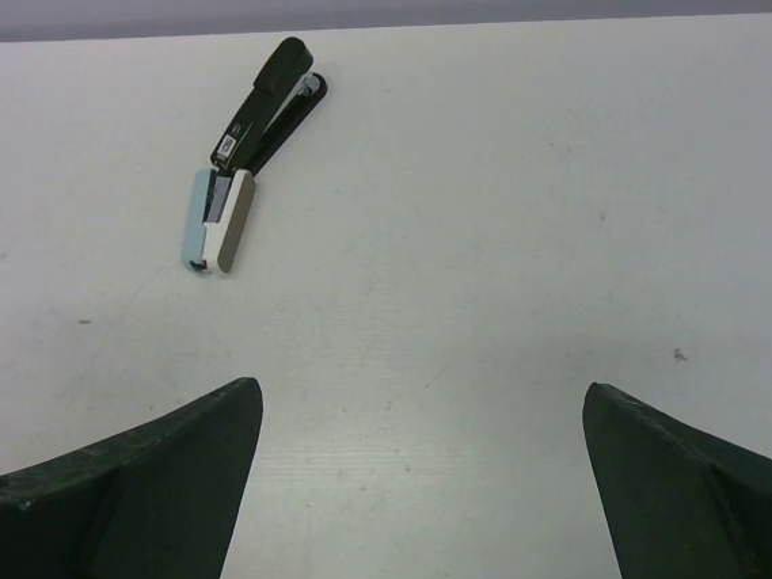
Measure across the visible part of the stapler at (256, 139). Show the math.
Actual span ≈ 24.0 cm
Endpoints: (189, 266), (306, 49)
Apparent span = √((306 − 189)² + (266 − 49)²) = 247 px
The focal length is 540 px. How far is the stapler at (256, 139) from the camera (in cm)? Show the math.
Depth = focal length × actual span ÷ apparent span = 540 × 24.0 ÷ 247 = 52.5 cm
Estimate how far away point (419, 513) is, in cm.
40.6
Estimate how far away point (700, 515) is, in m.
0.086
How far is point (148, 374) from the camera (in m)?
0.462
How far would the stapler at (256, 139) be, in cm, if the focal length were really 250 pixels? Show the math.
Depth = focal length × actual span ÷ apparent span = 250 × 24.0 ÷ 247 = 24.3 cm
